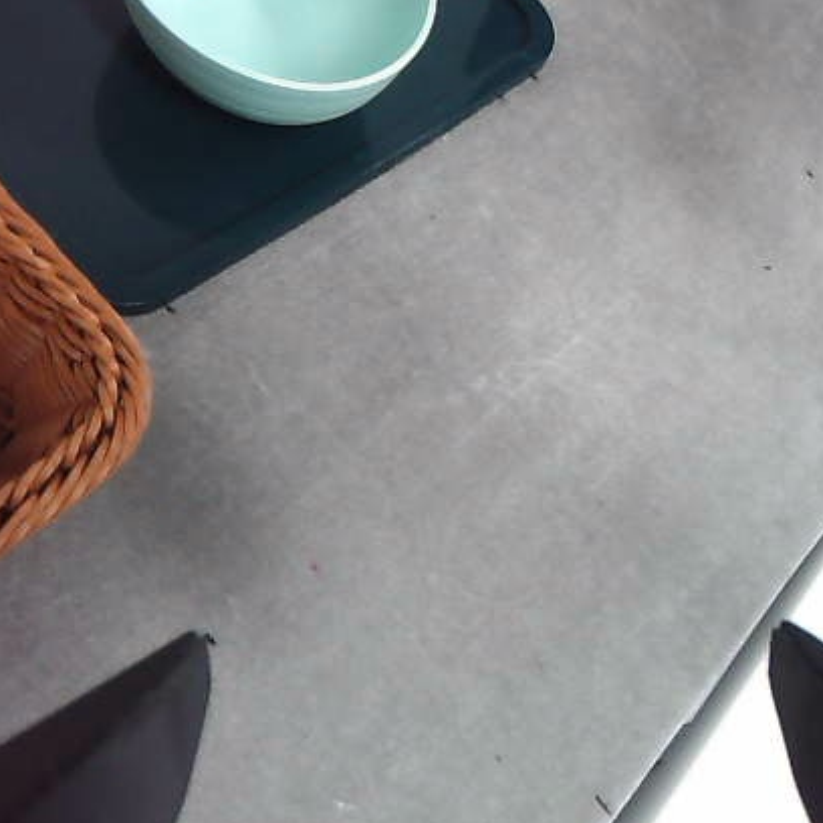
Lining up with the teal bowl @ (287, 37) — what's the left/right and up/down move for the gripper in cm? 8.9 cm to the left and 9.2 cm up, roughly.
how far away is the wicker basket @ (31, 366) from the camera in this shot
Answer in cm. Close to 28.3 cm.
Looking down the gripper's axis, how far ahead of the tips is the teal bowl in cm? I'd say 32.3 cm.
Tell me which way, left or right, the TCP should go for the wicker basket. The answer is left.
